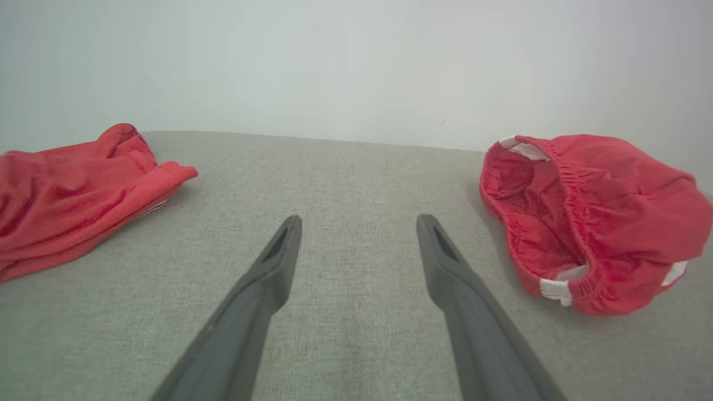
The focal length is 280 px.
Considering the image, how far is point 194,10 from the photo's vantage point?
0.48 m

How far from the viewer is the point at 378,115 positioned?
0.59 m

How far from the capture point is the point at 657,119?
0.64 meters

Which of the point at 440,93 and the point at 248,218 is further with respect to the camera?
the point at 440,93

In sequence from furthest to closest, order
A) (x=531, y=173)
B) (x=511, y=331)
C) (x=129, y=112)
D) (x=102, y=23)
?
(x=129, y=112), (x=102, y=23), (x=531, y=173), (x=511, y=331)

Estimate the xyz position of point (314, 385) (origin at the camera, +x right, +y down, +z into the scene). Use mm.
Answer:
(-24, 106, 153)

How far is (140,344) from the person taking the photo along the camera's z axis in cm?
15.9

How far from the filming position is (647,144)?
2.215 feet

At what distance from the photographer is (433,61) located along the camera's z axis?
1.800 feet

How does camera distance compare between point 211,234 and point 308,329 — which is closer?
point 308,329

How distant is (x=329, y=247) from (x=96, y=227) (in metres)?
0.18

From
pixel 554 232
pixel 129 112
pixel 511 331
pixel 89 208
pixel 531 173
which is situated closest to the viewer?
pixel 511 331

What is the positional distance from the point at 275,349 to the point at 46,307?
6.24 inches

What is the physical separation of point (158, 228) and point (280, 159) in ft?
0.52

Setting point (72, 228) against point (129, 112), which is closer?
point (72, 228)

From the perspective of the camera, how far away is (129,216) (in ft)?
0.73

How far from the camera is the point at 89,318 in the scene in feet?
0.55

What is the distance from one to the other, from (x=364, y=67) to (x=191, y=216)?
1.417 feet

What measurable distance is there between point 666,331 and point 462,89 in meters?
0.50

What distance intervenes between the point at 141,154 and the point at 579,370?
0.45 m

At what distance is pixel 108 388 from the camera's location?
14.0cm

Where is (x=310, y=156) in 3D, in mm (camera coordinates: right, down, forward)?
(-59, -57, 369)

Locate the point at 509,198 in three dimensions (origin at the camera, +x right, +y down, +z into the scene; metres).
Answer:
(0.167, -0.002, 0.304)
